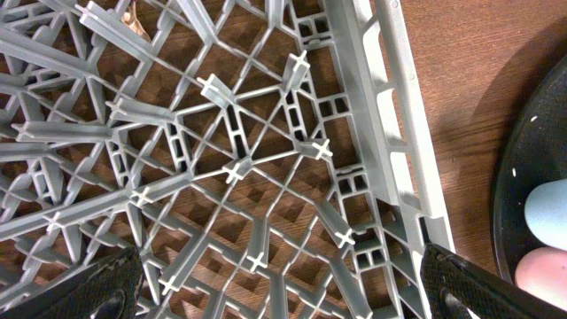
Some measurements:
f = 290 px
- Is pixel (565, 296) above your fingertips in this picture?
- no
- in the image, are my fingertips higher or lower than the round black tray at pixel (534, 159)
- lower
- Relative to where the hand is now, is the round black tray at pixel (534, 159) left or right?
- right
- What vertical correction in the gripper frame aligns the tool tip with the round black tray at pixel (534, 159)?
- 4.3 cm down
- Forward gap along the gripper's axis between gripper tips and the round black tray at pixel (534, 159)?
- 16.7 cm
